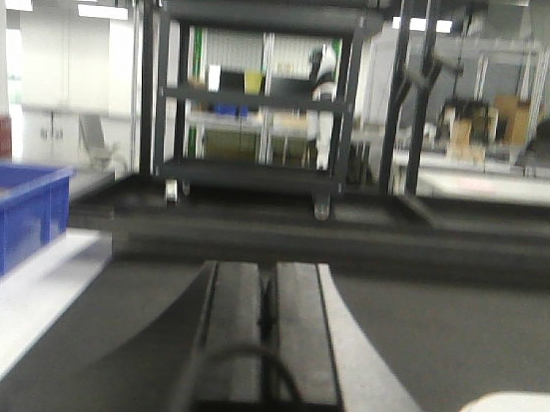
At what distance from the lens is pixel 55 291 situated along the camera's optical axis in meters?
0.831

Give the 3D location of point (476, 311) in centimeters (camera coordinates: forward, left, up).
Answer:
(87.8, -34.7, -18.2)

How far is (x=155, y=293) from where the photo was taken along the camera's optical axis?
0.834m

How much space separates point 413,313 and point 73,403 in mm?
849

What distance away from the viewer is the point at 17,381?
0.576 metres

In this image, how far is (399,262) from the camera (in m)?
1.023

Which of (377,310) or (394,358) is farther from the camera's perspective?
(377,310)

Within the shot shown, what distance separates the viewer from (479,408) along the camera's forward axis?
13.53 inches

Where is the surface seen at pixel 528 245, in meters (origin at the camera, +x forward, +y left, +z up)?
(1.053, -0.523, -0.082)

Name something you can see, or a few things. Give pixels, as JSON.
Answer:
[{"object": "black wheeled rack", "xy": [256, 123]}]

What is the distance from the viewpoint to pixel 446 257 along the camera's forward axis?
3.365 feet

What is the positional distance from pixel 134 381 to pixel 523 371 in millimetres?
752

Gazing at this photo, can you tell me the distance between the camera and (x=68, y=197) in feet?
3.475

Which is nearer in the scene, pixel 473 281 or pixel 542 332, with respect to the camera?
pixel 542 332

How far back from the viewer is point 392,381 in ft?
0.259

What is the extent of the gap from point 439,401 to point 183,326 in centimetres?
61.8

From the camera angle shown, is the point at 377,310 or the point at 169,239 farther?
the point at 169,239

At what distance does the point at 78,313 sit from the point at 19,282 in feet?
0.612
